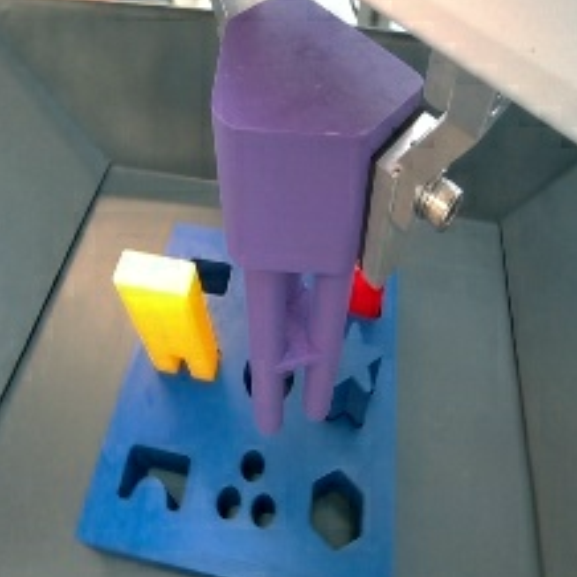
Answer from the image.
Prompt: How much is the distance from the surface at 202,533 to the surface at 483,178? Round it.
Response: Estimated: 39 cm.

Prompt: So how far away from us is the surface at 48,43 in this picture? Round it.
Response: Estimated at 47 cm.

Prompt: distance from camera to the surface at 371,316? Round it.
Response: Roughly 37 cm from the viewpoint.

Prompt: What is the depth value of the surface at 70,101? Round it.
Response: Depth: 50 cm.

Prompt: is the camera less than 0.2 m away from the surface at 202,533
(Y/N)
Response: N.

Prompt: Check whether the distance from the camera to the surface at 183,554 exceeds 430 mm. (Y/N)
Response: N.

